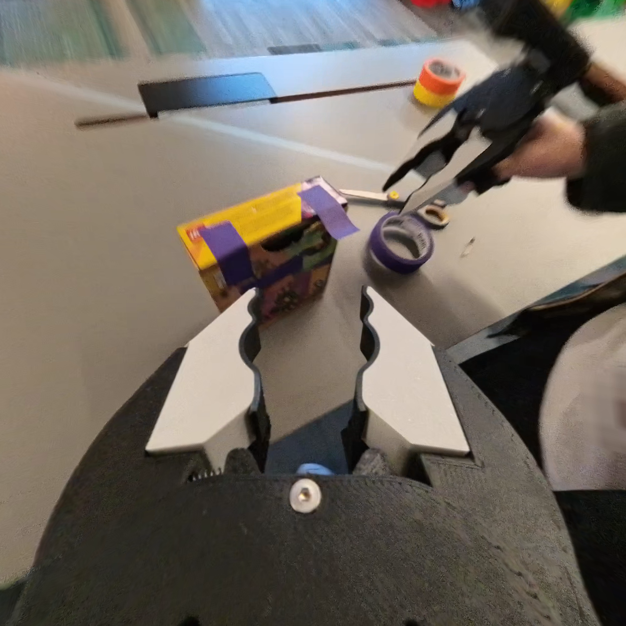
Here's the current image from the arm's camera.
The z-distance from the camera to the grey counter near (101, 237) is 366 mm.
The range from the camera to the yellow box near (260, 250) is 217 mm.
Pixel (186, 65) has a depth from the camera of 556 mm.
Pixel (73, 72) is at a depth of 499 mm.
